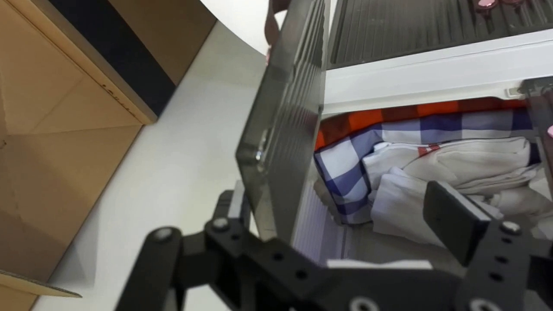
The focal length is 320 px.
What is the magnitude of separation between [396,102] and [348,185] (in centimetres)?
14.3

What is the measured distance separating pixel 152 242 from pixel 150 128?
1.086 meters

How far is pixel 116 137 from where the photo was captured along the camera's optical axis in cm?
102.4

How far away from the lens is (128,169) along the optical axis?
1.013 metres

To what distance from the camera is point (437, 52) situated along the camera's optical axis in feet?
1.135

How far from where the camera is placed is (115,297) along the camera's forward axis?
728 millimetres

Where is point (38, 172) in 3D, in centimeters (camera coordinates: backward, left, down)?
(-84.3, 63.2, 4.3)

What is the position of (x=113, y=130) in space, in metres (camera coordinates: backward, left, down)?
(-1.020, 0.523, -0.083)

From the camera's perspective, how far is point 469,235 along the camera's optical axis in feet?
0.416

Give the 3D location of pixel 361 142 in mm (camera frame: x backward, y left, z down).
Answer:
(-409, -109, -17)

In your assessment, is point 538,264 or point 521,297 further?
point 538,264

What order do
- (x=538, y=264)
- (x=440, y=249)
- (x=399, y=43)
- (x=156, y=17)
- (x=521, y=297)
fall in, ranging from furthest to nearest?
(x=156, y=17), (x=440, y=249), (x=399, y=43), (x=538, y=264), (x=521, y=297)

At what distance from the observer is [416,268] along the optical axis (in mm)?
98

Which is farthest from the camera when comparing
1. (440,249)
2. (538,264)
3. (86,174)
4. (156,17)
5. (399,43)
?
(156,17)

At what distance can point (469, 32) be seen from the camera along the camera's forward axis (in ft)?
1.133

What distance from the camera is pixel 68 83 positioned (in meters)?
0.917

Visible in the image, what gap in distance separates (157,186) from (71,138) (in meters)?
0.286

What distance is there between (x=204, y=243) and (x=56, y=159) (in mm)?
965

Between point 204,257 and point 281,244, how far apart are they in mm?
31

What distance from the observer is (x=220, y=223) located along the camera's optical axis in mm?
114

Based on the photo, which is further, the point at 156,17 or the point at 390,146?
the point at 156,17

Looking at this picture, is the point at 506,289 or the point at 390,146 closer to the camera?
the point at 506,289

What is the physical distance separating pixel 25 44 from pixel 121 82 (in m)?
0.241
